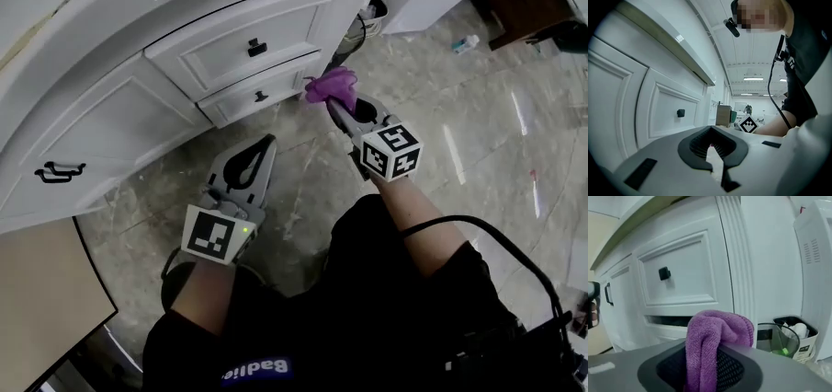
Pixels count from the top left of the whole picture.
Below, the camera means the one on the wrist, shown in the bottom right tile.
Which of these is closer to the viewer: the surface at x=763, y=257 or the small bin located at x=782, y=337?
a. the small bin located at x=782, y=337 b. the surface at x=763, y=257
a.
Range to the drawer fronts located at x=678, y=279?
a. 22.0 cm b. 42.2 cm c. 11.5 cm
a.
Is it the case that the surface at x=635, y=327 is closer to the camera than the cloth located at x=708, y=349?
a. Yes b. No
b.
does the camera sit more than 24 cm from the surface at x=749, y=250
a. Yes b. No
b.
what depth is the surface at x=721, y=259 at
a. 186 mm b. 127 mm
a.
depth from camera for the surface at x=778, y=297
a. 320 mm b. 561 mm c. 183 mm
b.
